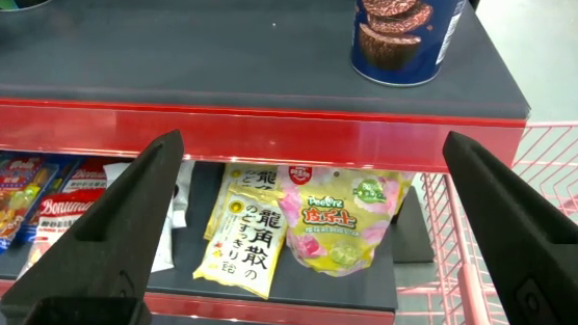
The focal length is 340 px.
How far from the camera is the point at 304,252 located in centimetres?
55.7

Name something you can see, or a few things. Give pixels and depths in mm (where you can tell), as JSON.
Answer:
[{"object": "red wire cart", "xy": [577, 159]}, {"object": "blue can", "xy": [412, 24], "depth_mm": 202}]

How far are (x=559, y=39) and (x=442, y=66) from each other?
261.0 cm

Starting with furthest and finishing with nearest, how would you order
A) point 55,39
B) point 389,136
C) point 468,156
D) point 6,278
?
point 6,278 → point 55,39 → point 389,136 → point 468,156

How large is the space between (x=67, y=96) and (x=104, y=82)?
0.03m

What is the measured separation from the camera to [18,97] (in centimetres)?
24.2

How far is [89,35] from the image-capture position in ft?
0.97

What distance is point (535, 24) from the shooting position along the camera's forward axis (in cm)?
227.8

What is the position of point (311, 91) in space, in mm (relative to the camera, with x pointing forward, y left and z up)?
(232, -15, 48)

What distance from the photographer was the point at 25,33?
302 mm

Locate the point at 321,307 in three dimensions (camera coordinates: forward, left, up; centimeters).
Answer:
(55.7, -5.2, -23.5)

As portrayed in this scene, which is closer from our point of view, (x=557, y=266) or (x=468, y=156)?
(x=557, y=266)

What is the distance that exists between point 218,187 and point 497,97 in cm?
56.0

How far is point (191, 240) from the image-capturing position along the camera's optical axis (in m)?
0.62

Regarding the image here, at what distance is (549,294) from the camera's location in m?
0.08

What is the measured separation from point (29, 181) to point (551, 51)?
8.737ft

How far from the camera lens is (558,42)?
7.069ft

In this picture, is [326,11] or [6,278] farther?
[6,278]
